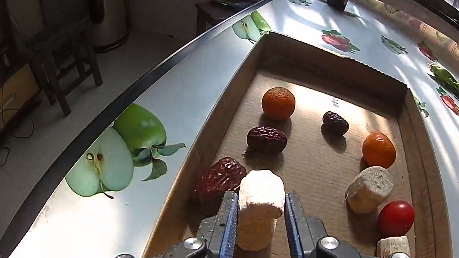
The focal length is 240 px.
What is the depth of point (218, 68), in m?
0.237
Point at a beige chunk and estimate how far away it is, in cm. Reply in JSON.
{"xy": [372, 186], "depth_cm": 15.3}
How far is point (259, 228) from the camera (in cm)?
12.1
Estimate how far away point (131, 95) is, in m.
0.186
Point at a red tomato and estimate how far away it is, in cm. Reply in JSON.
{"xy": [395, 219], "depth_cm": 14.4}
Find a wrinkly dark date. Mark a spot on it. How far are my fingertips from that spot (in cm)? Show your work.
Where the fingertips would meet: pixel (261, 197), depth ~ 13.1 cm
Wrinkly dark date: pixel (265, 140), depth ~ 18.0 cm
Forward = object depth - fingertip depth = 18.0 - 13.1 = 4.9 cm
Right of the fingertips ~ 0.3 cm
Down from the fingertips ~ -3.2 cm
Total distance = sqrt(forward**2 + right**2 + down**2) = sqrt(4.9**2 + 0.3**2 + (-3.2)**2) = 5.9 cm
